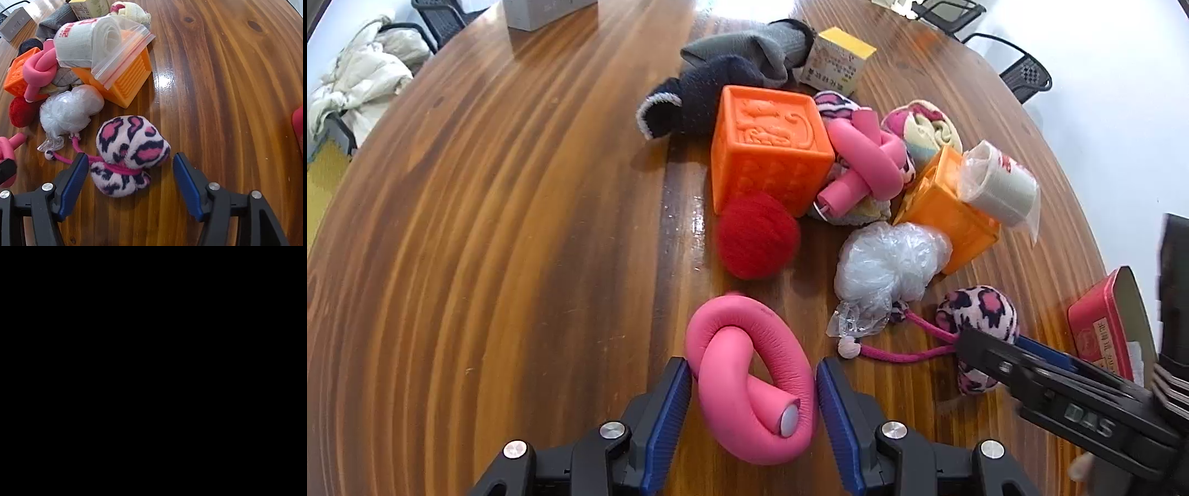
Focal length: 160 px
Compared with point (x=115, y=152), is the glossy wooden table at (x=223, y=47) farther from the camera? Answer: yes
Tell me which of point (x=206, y=118) and point (x=103, y=141) sits nearer to the lens. Answer: point (x=103, y=141)
does point (x=135, y=29) sit further than 46 millimetres away from the lens Answer: yes
Which of these is closer to the viewer: point (x=89, y=145) or point (x=160, y=153)? Answer: point (x=160, y=153)
